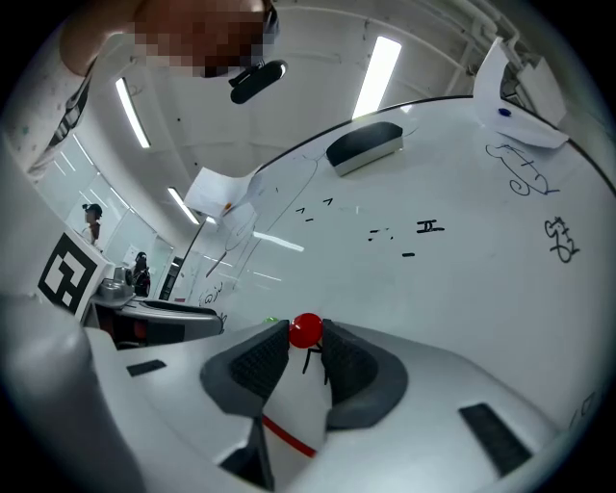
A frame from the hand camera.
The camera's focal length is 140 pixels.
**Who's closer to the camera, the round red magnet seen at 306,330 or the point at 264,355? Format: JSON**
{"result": "point at 264,355"}

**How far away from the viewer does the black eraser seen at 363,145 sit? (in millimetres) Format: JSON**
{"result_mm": 170}

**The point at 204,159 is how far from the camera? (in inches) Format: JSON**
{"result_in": 94.7}

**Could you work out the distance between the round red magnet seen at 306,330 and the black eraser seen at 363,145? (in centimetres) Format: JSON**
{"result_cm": 23.2}

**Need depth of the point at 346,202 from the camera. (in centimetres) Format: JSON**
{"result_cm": 17.2}

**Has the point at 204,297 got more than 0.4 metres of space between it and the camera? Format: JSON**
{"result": false}

